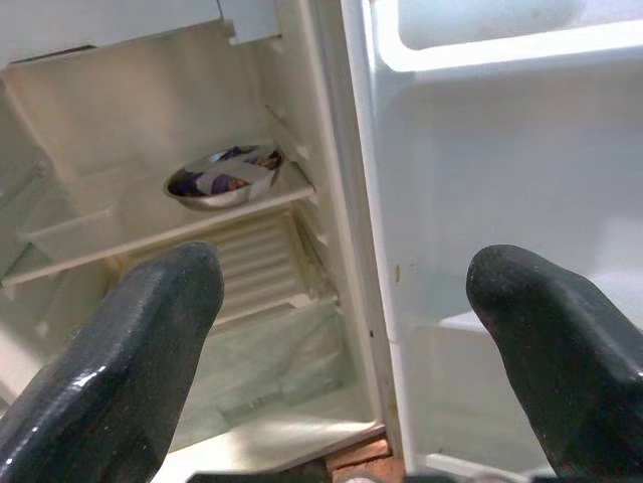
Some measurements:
If you measured from the camera, how much farther would the steel bowl at [223, 176] be than the spot at [586, 414]? [cm] Round it.
=> approximately 47 centimetres
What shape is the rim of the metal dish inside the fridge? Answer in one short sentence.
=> The rim of the metal dish is round.
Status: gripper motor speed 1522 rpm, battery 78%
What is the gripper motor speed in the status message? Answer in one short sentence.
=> The gripper motor speed is 1522 rpm.
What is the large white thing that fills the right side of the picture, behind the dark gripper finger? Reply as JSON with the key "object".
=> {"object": "open fridge door"}
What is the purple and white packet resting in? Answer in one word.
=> Bowl
Estimate depth: the spot at [477, 94]. [cm] Round it.
=> approximately 24 centimetres
Okay, the shelf at [152, 236] versus the spot at [241, 443]: which one's closer to the camera?
=> the shelf at [152, 236]
At what distance from the camera does the spot at [239, 260] appear? [cm] Round it.
=> approximately 70 centimetres
